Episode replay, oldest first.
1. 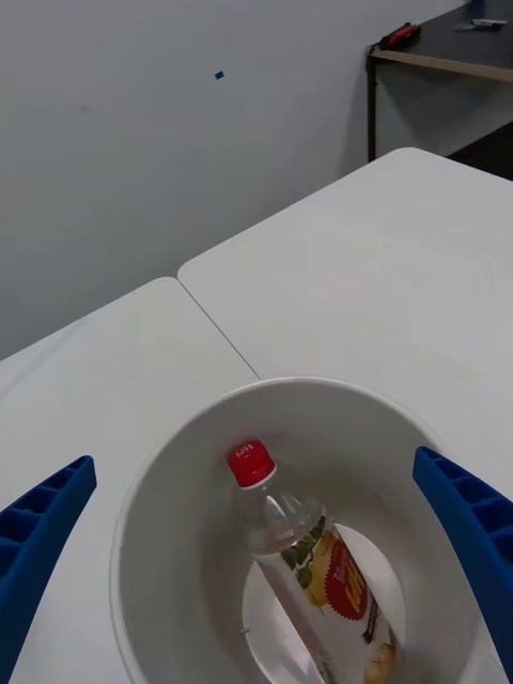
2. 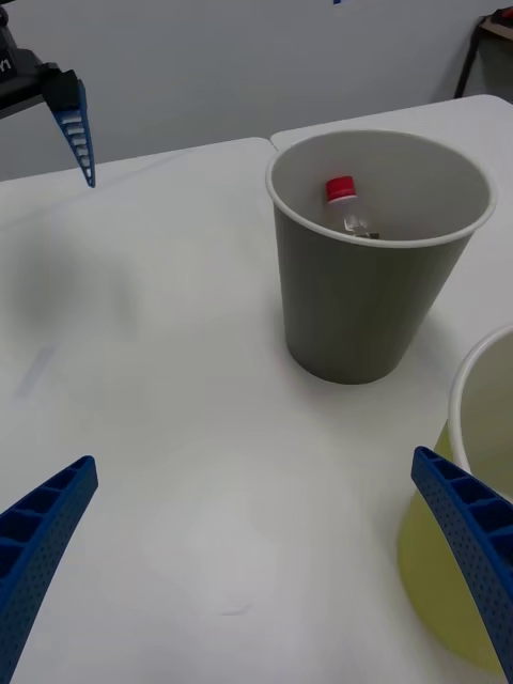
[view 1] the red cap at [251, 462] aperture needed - 3 cm
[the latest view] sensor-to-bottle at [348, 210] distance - 47 cm
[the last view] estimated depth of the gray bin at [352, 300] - 39 cm
